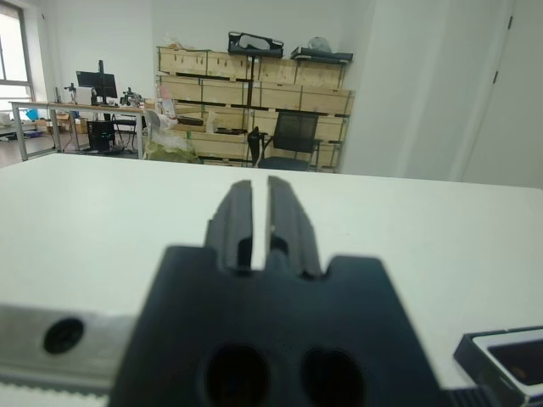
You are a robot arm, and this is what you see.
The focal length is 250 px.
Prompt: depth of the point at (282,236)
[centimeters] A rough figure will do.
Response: 7

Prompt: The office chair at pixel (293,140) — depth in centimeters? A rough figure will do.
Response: 256

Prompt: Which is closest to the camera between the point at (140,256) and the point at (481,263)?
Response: point at (140,256)

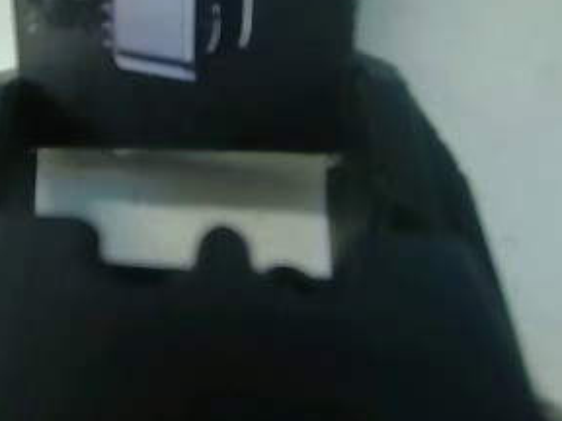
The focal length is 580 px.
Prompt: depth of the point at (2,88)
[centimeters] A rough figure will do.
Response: 9

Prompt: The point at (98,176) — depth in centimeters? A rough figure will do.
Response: 12

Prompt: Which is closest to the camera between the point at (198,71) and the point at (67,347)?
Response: point at (67,347)

